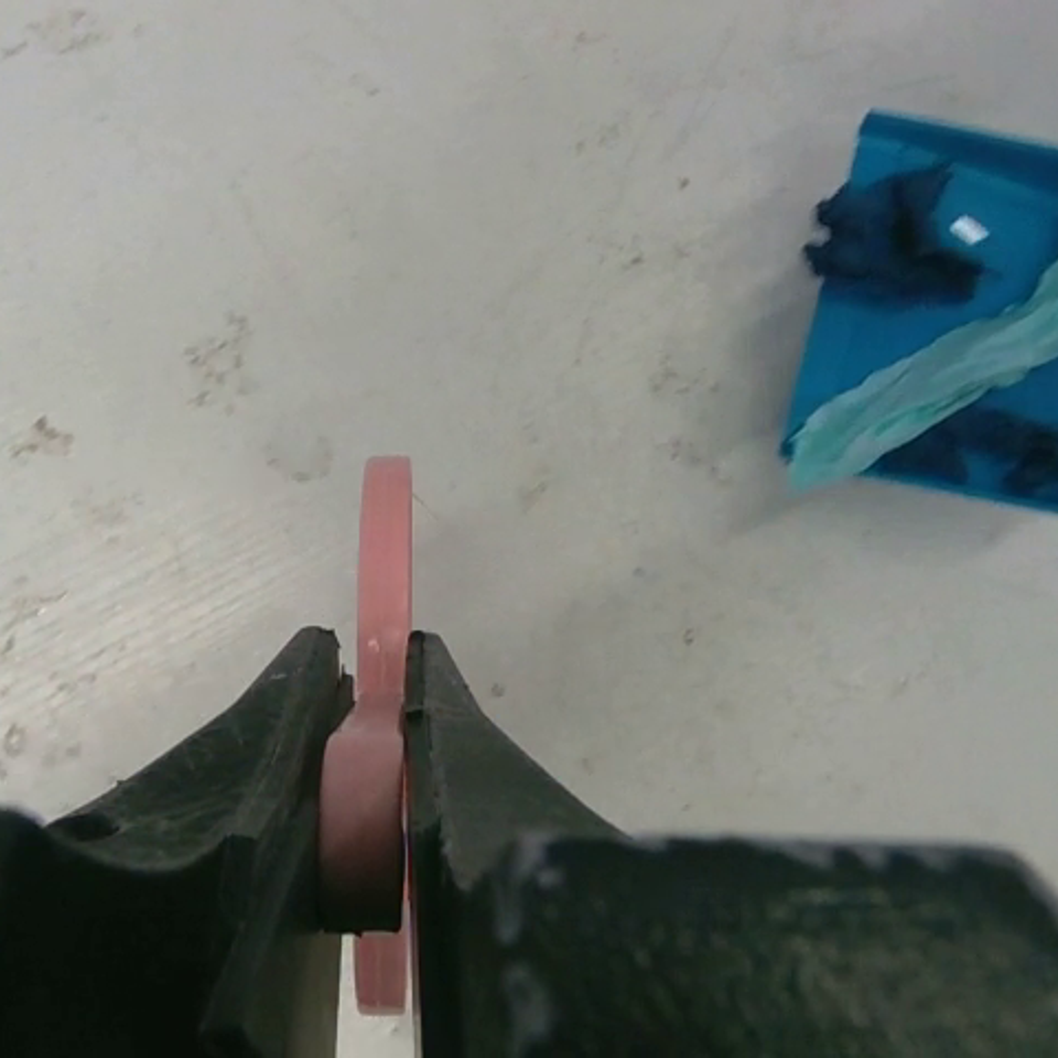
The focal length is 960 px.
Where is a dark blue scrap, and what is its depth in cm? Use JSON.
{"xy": [882, 252], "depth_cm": 31.5}
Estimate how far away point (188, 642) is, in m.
0.339
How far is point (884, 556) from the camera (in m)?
0.379
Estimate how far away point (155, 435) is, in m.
0.348
